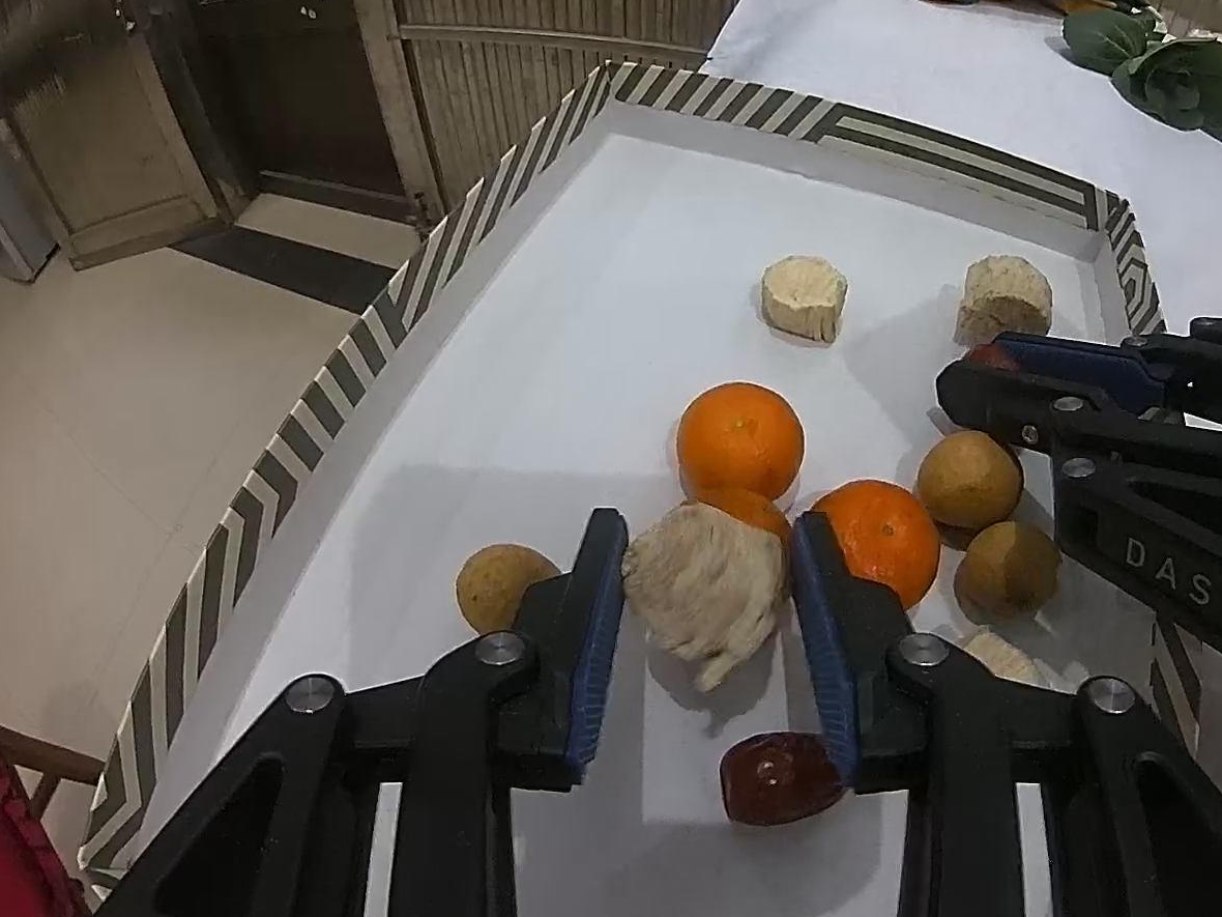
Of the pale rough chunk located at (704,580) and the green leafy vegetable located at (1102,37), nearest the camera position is the pale rough chunk.
